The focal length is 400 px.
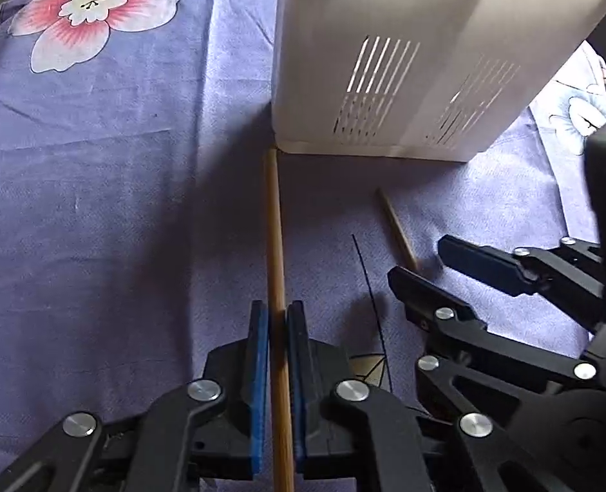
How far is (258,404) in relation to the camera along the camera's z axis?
0.080 metres

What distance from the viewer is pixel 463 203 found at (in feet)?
0.749

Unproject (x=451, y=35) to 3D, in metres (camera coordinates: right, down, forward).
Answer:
(0.061, -0.082, 0.134)

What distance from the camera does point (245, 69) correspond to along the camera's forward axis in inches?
9.45

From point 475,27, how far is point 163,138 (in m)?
0.176

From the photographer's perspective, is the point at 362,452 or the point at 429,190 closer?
the point at 362,452

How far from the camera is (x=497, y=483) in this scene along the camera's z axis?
0.176 feet

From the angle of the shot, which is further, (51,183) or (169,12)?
(169,12)

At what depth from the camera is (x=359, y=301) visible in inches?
7.88

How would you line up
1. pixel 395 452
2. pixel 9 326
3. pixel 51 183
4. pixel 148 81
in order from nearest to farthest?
pixel 395 452 → pixel 9 326 → pixel 51 183 → pixel 148 81

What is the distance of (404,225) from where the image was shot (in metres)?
0.218

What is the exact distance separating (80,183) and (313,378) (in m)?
0.182

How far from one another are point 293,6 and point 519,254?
14.6 centimetres

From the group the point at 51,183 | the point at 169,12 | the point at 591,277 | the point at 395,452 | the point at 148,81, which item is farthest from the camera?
the point at 169,12

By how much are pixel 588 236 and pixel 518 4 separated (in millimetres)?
198

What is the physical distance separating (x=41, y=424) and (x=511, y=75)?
28.5cm

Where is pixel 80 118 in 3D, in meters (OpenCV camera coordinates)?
(-0.141, -0.080, 0.213)

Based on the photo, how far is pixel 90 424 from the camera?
0.067 metres

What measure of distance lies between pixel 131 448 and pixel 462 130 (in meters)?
0.210

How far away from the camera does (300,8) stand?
4.86 inches

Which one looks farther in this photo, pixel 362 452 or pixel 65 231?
pixel 65 231

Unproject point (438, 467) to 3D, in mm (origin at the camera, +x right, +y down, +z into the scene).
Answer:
(28, 46, 69)

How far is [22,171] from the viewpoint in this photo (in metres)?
0.196
